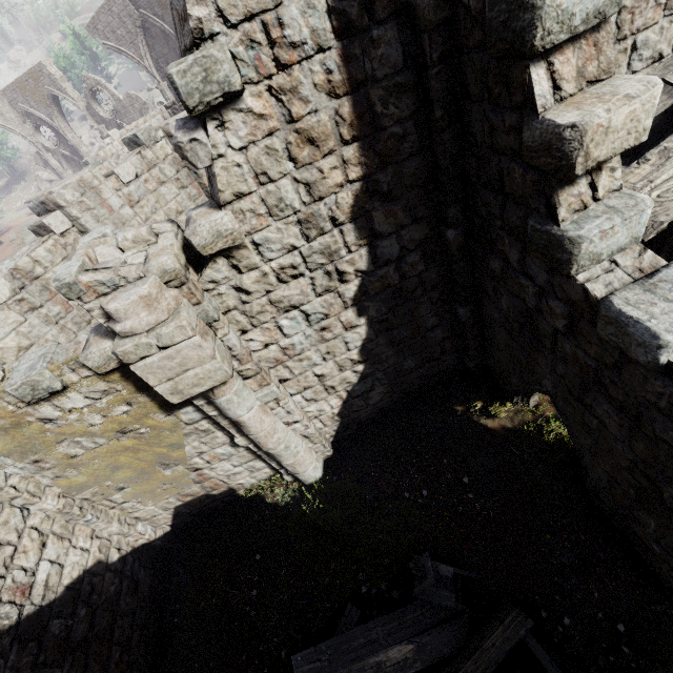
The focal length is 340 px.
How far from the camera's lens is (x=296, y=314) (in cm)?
560

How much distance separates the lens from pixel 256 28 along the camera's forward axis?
132 inches

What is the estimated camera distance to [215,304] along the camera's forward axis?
4977 millimetres

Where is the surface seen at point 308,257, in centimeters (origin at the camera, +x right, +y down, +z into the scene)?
(-42, -119, 502)

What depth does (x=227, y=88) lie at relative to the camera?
349cm

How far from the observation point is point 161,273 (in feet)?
13.9

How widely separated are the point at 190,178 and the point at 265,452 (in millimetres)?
9284

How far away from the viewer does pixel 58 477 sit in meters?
6.49

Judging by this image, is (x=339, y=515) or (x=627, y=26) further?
(x=339, y=515)

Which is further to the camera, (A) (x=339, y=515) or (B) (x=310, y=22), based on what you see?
(A) (x=339, y=515)

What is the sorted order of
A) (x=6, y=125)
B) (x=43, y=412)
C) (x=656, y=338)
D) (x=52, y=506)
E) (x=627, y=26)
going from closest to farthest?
1. (x=656, y=338)
2. (x=627, y=26)
3. (x=43, y=412)
4. (x=52, y=506)
5. (x=6, y=125)

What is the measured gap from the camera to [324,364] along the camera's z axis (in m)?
6.49

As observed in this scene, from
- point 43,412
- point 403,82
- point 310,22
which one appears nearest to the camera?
point 310,22

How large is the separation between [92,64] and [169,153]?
70166 millimetres

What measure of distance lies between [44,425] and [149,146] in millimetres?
8202

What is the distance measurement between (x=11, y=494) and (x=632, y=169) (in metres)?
10.6

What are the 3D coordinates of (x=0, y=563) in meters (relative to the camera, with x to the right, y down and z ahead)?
(-5.59, 3.77, 5.60)

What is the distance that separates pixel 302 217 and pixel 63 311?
690cm

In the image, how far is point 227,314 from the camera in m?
5.23

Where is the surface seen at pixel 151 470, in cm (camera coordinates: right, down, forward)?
(-388, 282, 707)

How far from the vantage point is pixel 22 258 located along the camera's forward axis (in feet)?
23.9

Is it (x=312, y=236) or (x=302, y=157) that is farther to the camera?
(x=312, y=236)

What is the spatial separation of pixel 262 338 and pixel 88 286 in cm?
246
